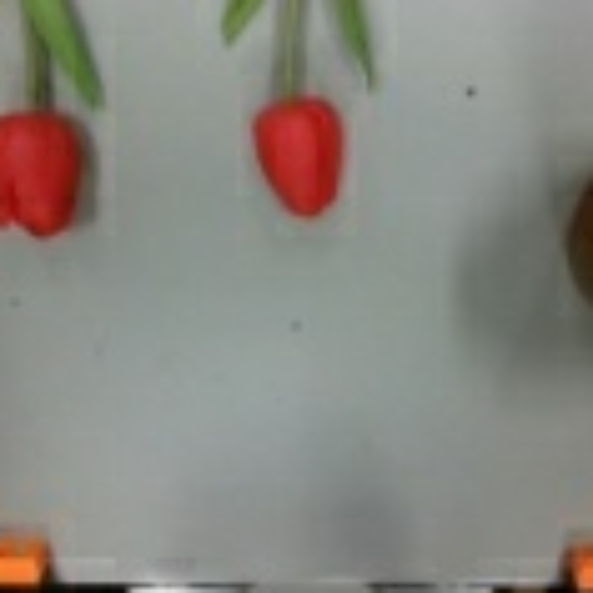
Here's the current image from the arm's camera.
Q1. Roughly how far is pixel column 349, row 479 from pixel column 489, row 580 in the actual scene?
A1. 97 millimetres.

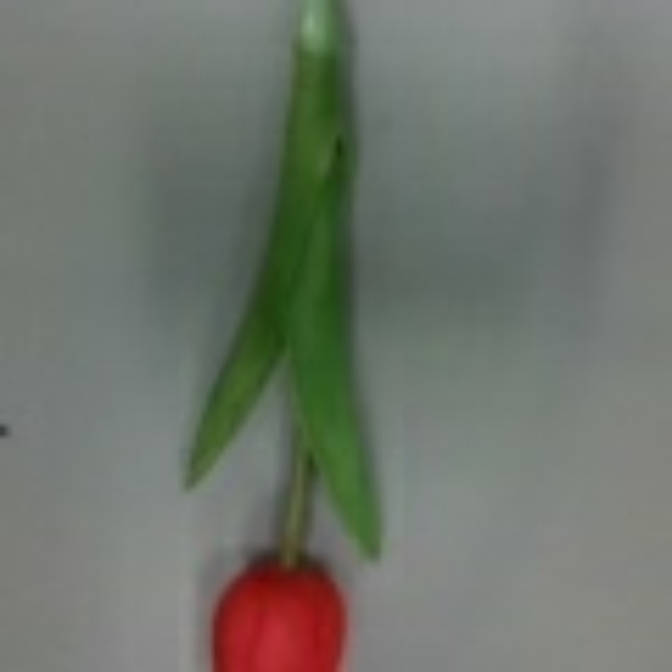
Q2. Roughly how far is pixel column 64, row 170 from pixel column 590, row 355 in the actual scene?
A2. 130 millimetres.

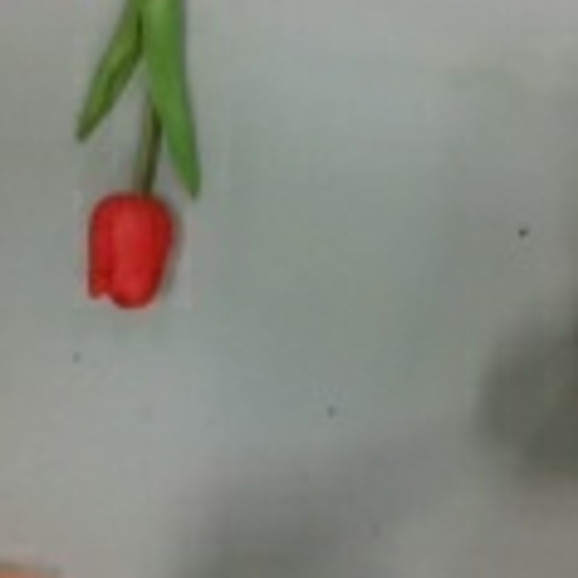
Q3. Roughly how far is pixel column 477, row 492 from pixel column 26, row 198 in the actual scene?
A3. 256 millimetres.

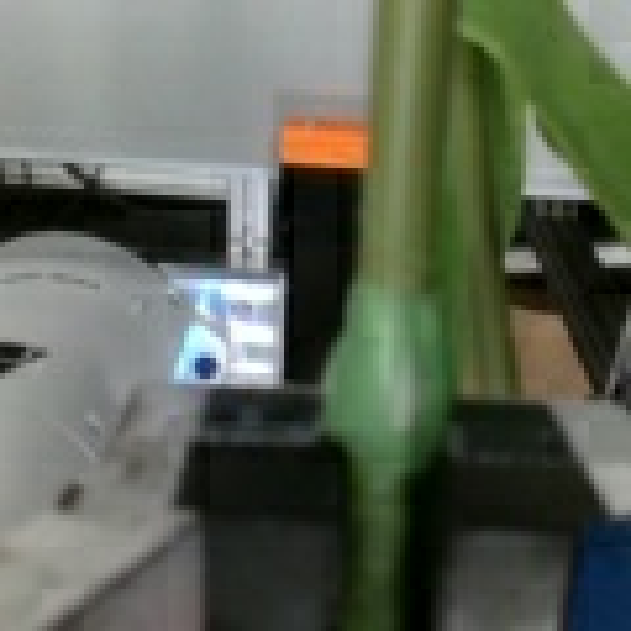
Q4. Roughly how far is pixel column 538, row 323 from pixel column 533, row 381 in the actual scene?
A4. 78 millimetres.

